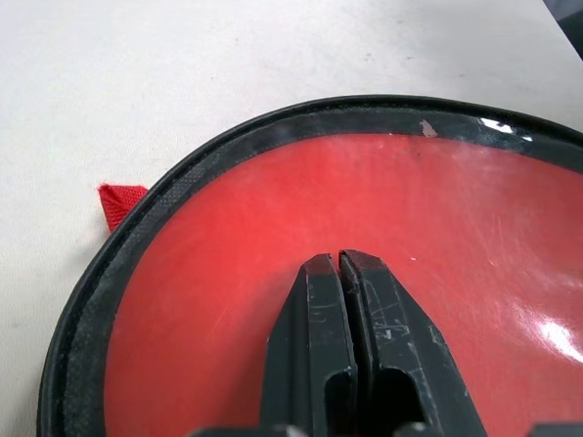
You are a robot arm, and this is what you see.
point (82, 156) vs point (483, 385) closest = point (483, 385)
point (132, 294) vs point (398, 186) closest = point (132, 294)
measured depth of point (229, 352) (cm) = 9.4
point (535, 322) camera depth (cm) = 10.0
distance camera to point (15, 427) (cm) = 9.7
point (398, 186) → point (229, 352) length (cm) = 7.5
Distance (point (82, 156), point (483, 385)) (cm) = 15.7
